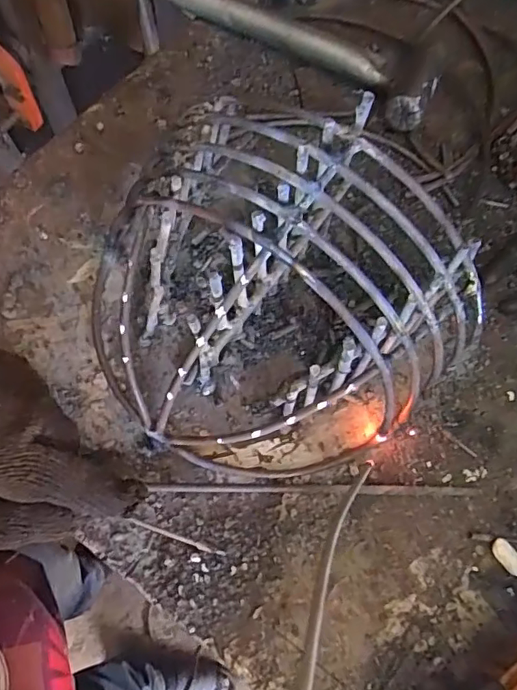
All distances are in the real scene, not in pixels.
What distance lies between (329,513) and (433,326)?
131 millimetres

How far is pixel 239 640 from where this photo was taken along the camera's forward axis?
30.4 cm

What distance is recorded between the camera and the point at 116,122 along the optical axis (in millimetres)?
408

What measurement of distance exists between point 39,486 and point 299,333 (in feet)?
0.62

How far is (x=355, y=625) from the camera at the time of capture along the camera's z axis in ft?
1.02

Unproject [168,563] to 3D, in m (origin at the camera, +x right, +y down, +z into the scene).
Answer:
(-0.052, 0.125, 0.310)

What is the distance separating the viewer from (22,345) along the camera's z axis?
1.137 feet

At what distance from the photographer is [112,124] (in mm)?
408

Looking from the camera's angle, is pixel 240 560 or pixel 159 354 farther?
pixel 159 354

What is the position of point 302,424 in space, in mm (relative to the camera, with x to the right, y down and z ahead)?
(29, 51, 348)

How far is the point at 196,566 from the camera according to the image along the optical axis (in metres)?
0.31

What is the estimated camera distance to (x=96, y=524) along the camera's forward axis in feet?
1.03

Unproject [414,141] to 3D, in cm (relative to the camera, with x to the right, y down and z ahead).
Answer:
(12.1, -15.8, 41.8)

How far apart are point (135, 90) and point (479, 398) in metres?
0.34

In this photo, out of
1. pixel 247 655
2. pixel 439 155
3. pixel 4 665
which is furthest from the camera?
pixel 439 155

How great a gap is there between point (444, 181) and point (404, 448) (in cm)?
20.2

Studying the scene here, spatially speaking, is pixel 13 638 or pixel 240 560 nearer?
pixel 13 638

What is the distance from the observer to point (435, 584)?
12.72 inches

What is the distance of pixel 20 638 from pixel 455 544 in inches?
9.87

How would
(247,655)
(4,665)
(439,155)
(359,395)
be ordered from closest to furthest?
(4,665) → (247,655) → (359,395) → (439,155)

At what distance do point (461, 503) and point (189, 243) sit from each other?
0.821 feet

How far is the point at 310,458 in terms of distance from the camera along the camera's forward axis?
13.58 inches

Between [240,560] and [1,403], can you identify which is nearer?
[1,403]
